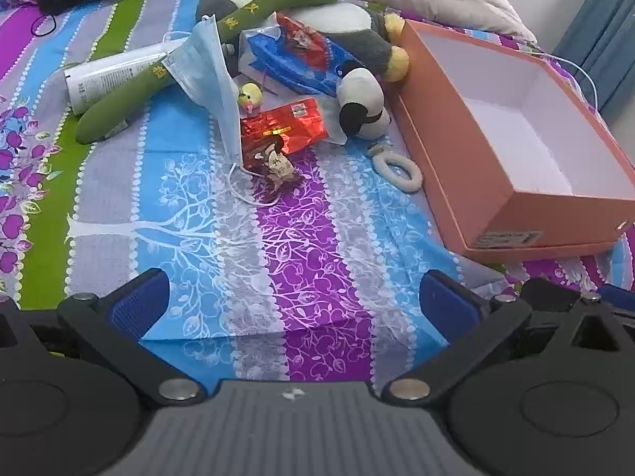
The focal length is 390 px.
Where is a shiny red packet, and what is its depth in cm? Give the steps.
Position in the image: (297, 123)
Edges: (241, 145), (320, 116)
Size in the image = sqrt((320 - 241)^2 + (145 - 116)^2) = 84 px
Real size ≈ 9.3 cm
Depth = focal length * real size / size in the image = 390 * 9.3 / 84 = 43.2 cm
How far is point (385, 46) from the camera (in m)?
0.497
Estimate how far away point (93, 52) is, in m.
0.484
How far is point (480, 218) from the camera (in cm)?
34.6
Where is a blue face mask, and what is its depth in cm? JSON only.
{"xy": [196, 64], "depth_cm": 41.9}
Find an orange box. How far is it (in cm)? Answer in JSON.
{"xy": [526, 178], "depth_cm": 51.8}
